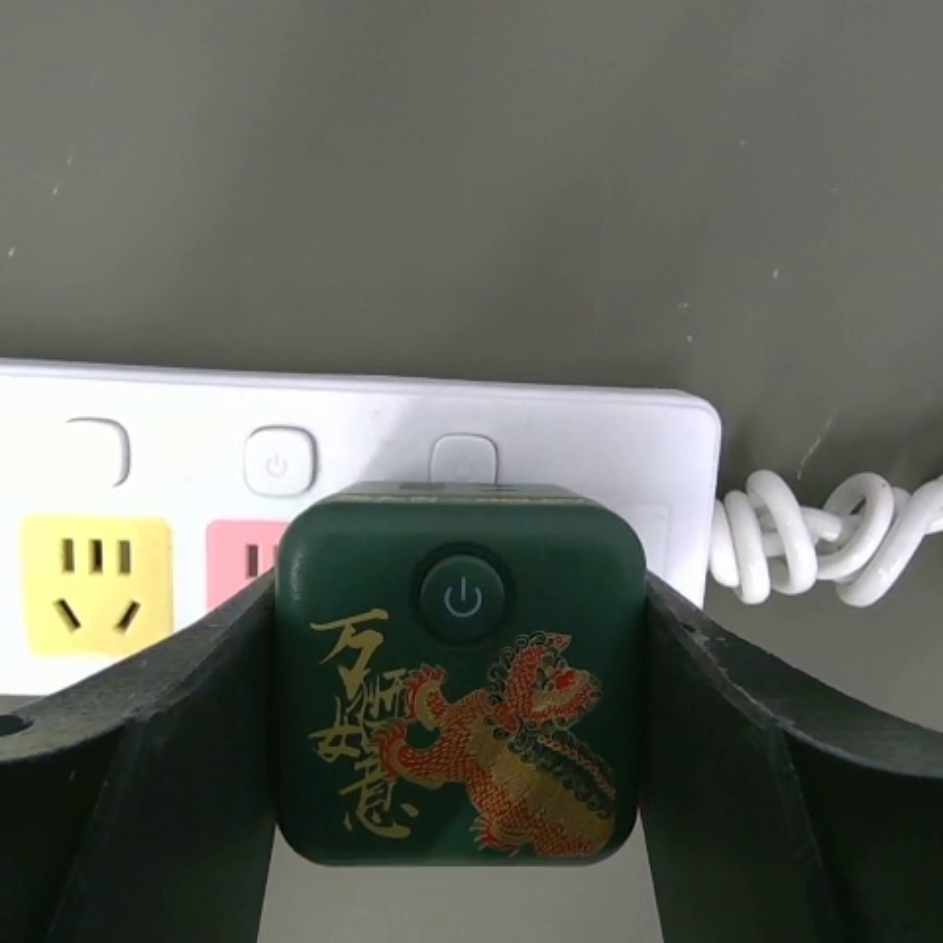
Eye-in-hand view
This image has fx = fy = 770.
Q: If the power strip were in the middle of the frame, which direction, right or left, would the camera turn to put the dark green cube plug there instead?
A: right
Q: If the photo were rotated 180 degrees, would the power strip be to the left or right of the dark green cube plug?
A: right
